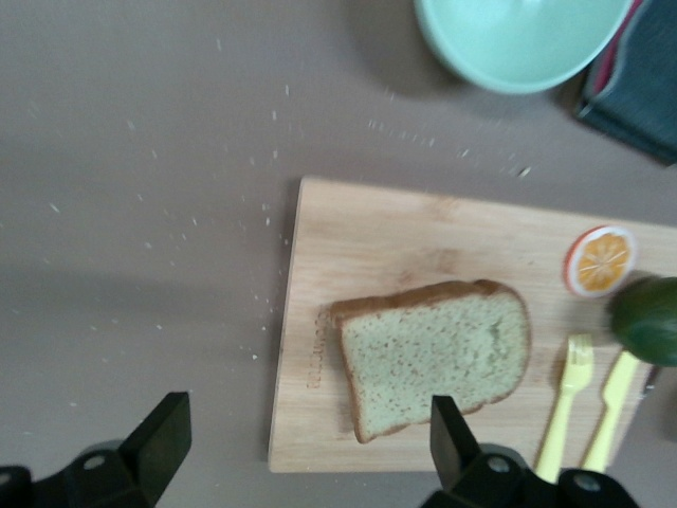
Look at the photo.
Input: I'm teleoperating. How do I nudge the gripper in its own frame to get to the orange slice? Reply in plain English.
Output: Relative to the gripper's fingertips, the orange slice is positioned 0.206 meters to the right, 0.041 meters up and 0.145 meters forward.
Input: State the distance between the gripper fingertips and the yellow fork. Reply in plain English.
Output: The yellow fork sits 0.276 meters from the gripper's fingertips.
